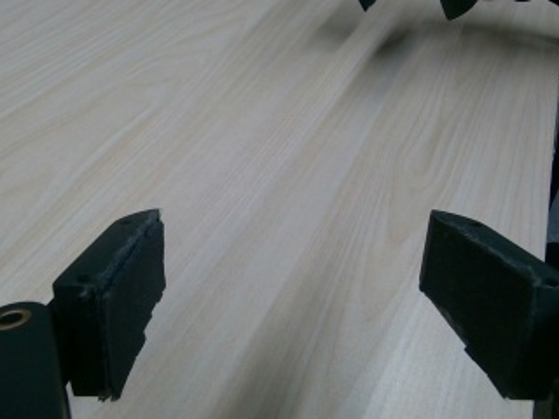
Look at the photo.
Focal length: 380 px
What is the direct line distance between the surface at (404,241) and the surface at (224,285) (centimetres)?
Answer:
9.1 centimetres
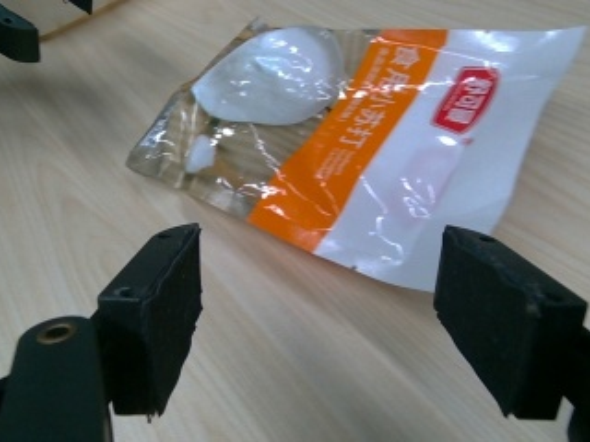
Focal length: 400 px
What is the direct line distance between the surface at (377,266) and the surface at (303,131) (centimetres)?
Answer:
8.5 centimetres
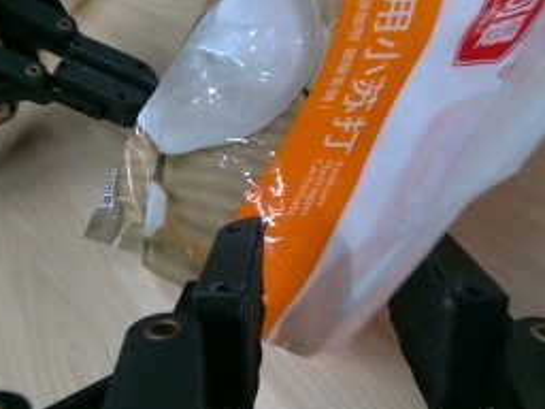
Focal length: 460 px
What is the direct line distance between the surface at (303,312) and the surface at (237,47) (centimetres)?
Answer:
11.1 centimetres
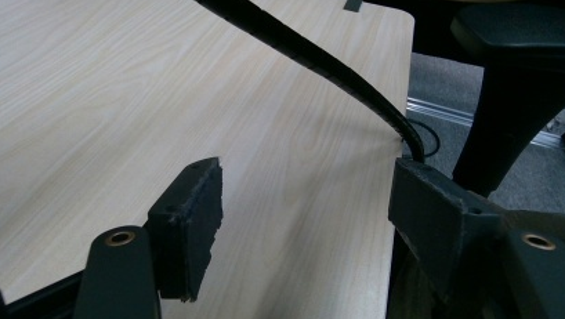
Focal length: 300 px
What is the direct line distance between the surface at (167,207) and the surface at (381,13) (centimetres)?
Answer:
42.1 centimetres
